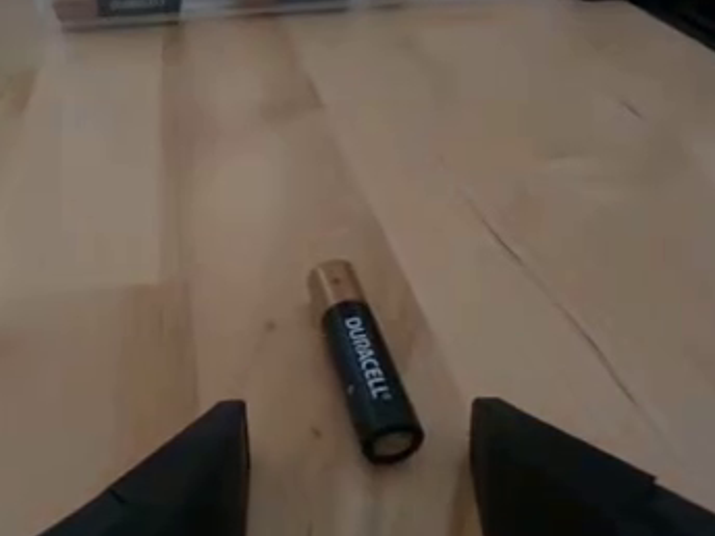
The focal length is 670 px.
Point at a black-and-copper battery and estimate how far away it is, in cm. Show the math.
Position in the image: (364, 383)
Edges: (336, 372), (390, 351)
Span in the image = √((390 − 336)² + (372 − 351)²) = 58 px
Physical span ≈ 1.0 cm
Distance = focal length × physical span / span in the image = 670 × 1.0 / 58 = 11.6 cm
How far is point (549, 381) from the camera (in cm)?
12.2
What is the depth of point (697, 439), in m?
0.113
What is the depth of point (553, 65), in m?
0.230
